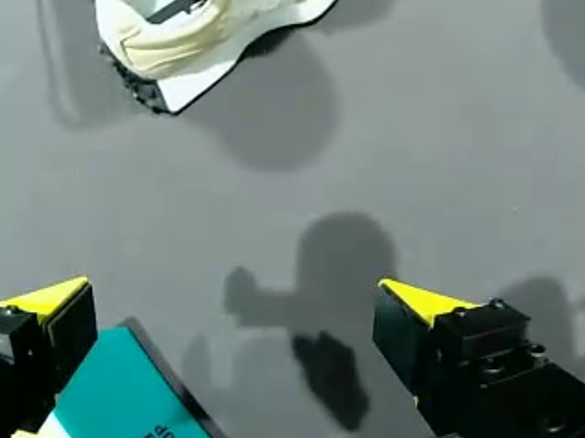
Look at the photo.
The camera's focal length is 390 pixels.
**Question:** How far is pixel (547, 268) from me, looking through this camera in centimetres? Format: JSON
**Answer:** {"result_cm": 28.6}

**Question:** I want to know how far pixel (323, 294) is from the camera. Measure in centimetres. Format: JSON
**Answer:** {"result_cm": 29.5}

**Question:** Please determine how far apart pixel (59, 176) and pixel (279, 54) are. Measure in centimetres. Format: JSON
**Answer:** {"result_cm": 23.6}

**Question:** From where this photo was taken, how far away is pixel (59, 176) in centimetres? Format: JSON
**Answer:** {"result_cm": 32.0}

**Question:** Could you work out the distance between pixel (178, 39) and pixel (547, 268) in centimetres? Format: JSON
**Answer:** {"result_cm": 35.8}

**Question:** Estimate how far pixel (122, 353) lies from pixel (323, 294) in the physical scene. Measure in centimetres. Format: JSON
**Answer:** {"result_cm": 15.8}

**Question:** In this image, which is closer: pixel (279, 54) or pixel (122, 353)? Format: JSON
**Answer:** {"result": "pixel (122, 353)"}

